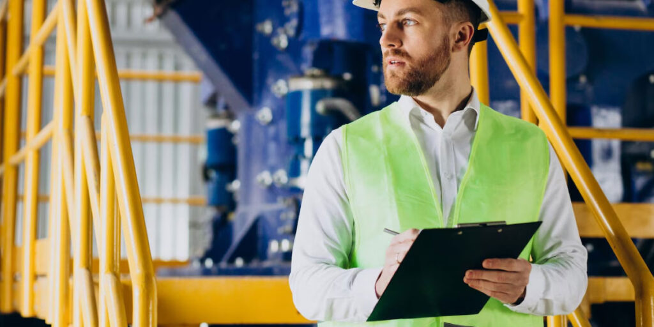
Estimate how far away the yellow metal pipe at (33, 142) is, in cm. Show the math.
Edges: (10, 165), (55, 124)
Real size: about 31.6 cm
Size in pixels = sqrt((55 - 10)^2 + (165 - 124)^2) = 61 px
Focal length: about 770 px
Depth = focal length * real size / size in pixels = 770 * 31.6 / 61 = 398.9 cm
